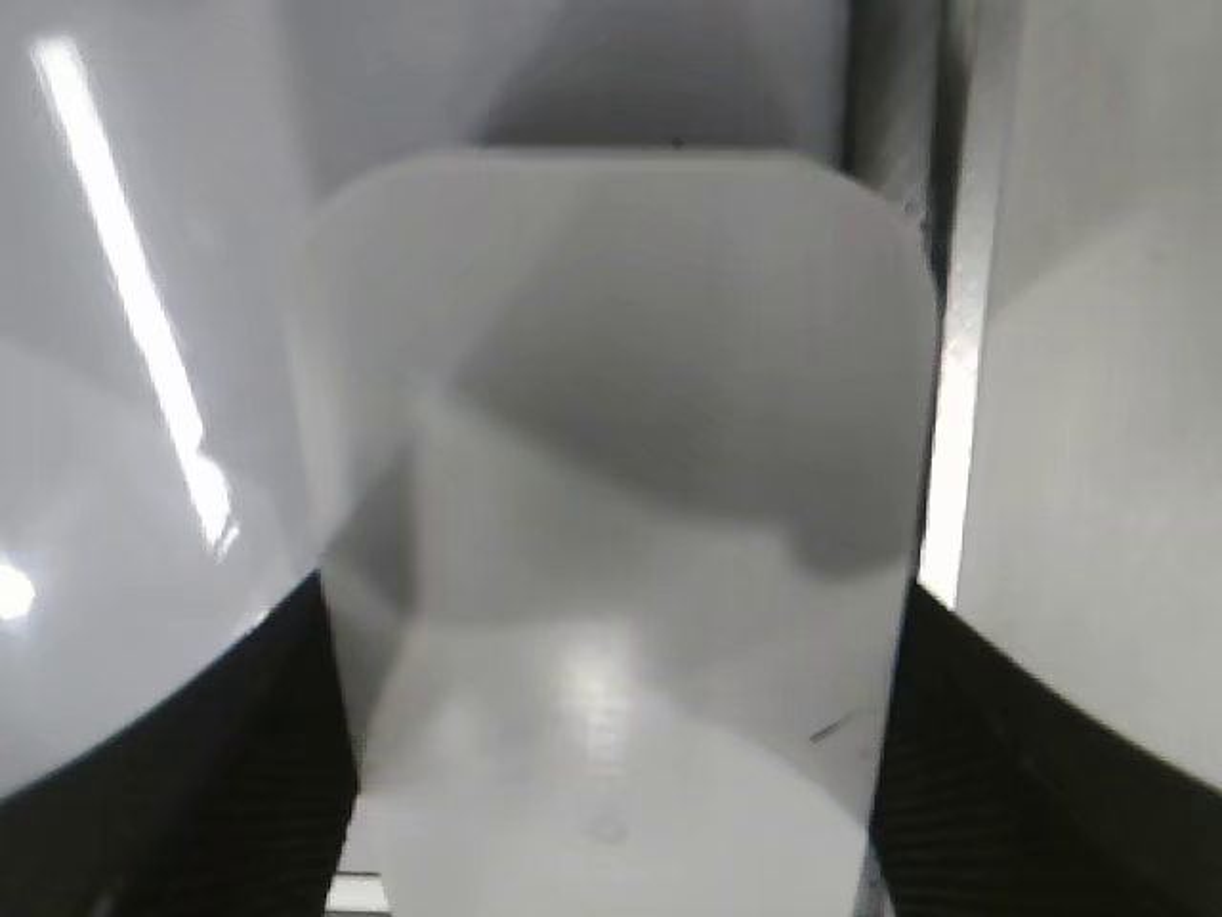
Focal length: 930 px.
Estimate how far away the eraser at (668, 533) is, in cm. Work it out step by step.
Real size ≈ 6.0 cm
Endpoints: (340, 533), (915, 533)
Size in pixels = 915 − 340 = 575 px
Distance = focal length × real size / size in pixels = 930 × 6.0 / 575 = 9.7 cm
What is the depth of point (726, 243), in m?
0.087
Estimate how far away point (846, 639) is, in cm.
10.0
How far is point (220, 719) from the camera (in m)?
0.082
